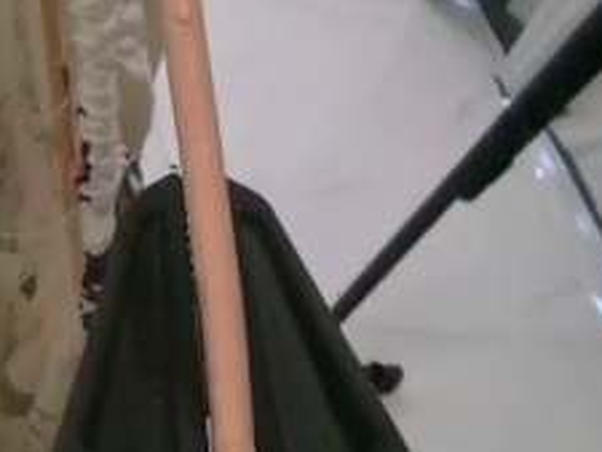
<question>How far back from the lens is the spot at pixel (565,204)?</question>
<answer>1.87 metres from the camera.</answer>
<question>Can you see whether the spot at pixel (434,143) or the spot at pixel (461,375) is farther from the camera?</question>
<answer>The more distant is the spot at pixel (434,143).</answer>
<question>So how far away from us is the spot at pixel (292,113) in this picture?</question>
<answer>I'd estimate 1.68 metres.</answer>
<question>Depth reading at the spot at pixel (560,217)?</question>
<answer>Around 1.83 metres.</answer>
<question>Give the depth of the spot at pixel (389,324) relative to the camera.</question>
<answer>1.48 metres.</answer>
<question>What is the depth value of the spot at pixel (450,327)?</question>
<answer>Maybe 1.53 metres.</answer>
